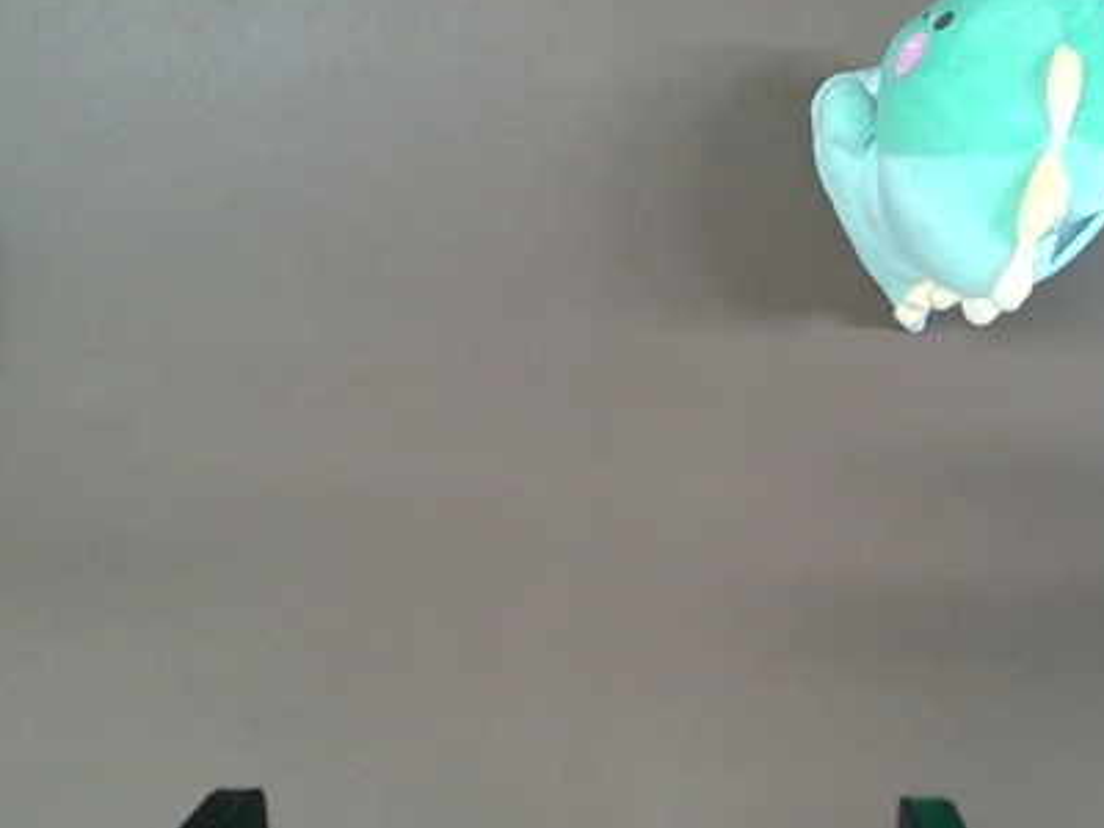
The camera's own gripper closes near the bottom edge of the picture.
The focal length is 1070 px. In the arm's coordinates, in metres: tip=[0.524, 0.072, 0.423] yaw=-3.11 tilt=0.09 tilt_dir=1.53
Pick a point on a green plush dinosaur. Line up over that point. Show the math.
Green plush dinosaur: pixel (989, 136)
Spot straight below the gripper: (640, 382)
Error right in the image: about 0.131 m
Error up in the image: about 0.116 m
Image right, in the arm's axes = (cos(yaw), sin(yaw)) = (cos(-3.11), sin(-3.11)) = (-1.000, -0.032)
Image up, in the arm's axes = (-sin(yaw), cos(yaw)) = (0.032, -1.000)
Move = error right * image right + error up * image up = 0.131 * (-1.000, -0.032) + 0.116 * (0.032, -1.000) = (-0.127, -0.120) m
New position = tip + move = (0.524, 0.072) + (-0.127, -0.120) = (0.397, -0.048) m
Length of the move = sqrt((-0.127)^2 + (-0.120)^2) = 0.175 m
Lined up already (within 0.02 m)? 0.175 >= 0.02, so no
